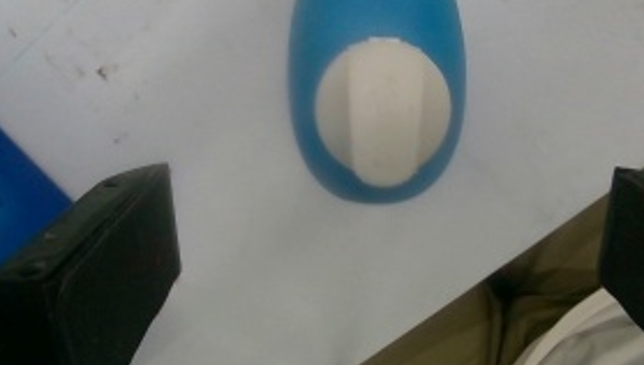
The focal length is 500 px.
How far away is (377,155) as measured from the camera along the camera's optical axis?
0.364 ft

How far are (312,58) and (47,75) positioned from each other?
24.0 cm

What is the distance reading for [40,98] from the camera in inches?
12.04

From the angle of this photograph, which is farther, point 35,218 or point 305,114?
point 35,218

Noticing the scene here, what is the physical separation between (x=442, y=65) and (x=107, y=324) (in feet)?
0.297

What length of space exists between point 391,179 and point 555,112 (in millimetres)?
226

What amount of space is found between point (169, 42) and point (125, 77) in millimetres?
35

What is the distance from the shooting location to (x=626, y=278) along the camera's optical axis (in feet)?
0.294

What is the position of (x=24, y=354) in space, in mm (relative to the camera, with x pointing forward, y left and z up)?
(65, 38, -22)

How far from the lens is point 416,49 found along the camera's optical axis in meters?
0.117

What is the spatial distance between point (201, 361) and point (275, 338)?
0.183 ft

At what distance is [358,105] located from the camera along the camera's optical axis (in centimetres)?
11.2

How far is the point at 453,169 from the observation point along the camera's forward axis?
0.310 metres

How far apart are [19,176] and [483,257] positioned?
290mm

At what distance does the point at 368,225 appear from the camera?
0.324 meters

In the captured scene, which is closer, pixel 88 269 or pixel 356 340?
pixel 88 269

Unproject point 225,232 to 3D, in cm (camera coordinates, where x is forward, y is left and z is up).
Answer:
(32.9, 6.2, -3.2)

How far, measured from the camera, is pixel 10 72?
0.302 meters

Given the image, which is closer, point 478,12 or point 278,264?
point 478,12

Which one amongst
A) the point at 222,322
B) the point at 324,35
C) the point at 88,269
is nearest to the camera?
the point at 88,269

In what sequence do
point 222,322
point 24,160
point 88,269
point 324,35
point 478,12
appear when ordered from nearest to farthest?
point 88,269
point 324,35
point 478,12
point 24,160
point 222,322

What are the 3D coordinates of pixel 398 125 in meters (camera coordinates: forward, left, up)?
(0.110, -0.017, 0.013)

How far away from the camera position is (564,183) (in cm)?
31.0
